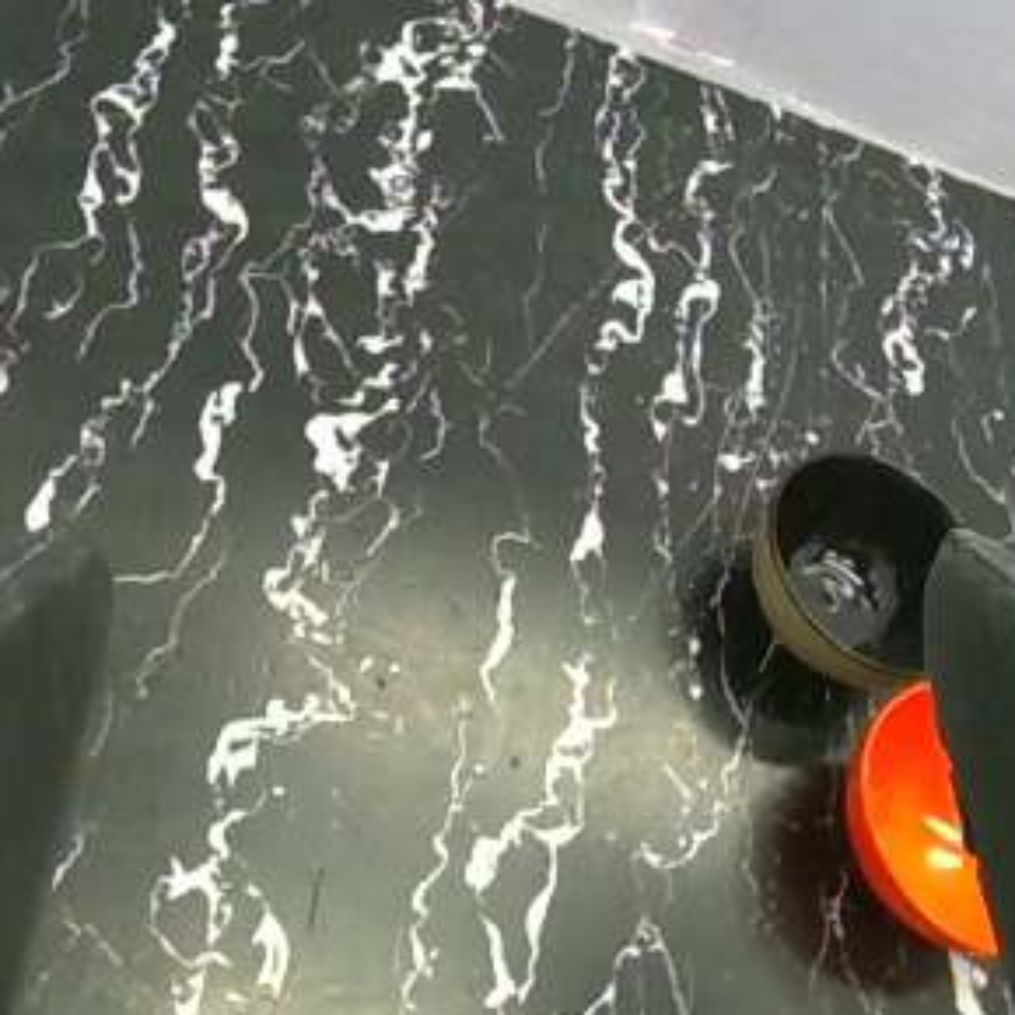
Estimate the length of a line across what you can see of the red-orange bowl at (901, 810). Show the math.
True size ≈ 9.1 cm
Opposite edges: (878, 712), (938, 943)
Size in the image = sqrt((938 - 878)^2 + (943 - 712)^2) = 239 px
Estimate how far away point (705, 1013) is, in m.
0.531
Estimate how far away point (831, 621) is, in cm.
65.8
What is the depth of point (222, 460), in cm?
59.3
